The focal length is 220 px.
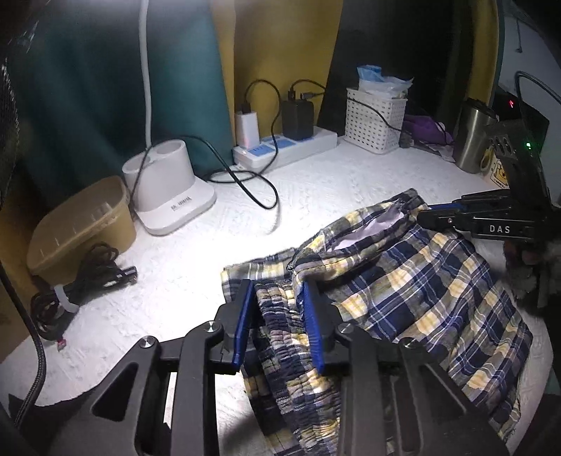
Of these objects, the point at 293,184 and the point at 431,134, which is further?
the point at 431,134

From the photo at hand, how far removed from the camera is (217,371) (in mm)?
65

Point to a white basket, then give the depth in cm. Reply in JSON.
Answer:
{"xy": [375, 119], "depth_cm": 32.5}

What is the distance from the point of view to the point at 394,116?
319mm

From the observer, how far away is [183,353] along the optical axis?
6.1 centimetres

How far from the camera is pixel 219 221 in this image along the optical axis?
0.241m

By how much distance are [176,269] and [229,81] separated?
0.231 metres

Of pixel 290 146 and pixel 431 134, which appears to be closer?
pixel 290 146

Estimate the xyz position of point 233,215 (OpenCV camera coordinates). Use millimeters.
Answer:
(-56, -20, 247)

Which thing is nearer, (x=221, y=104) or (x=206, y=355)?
(x=206, y=355)

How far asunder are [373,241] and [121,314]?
232 millimetres

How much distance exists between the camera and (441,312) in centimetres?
11.5

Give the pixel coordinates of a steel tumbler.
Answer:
(473, 137)

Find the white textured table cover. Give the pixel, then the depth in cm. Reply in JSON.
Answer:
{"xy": [315, 189], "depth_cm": 28.4}

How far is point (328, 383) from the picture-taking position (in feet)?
0.276

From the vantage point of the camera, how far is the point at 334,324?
7.9 centimetres

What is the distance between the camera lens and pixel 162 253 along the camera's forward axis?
205 mm

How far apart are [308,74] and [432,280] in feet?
1.158

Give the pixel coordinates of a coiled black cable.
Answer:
(87, 276)

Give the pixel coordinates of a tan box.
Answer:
(81,224)

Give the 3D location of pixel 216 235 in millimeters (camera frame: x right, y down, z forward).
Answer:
(-70, 3, 225)

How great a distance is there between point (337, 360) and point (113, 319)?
198mm
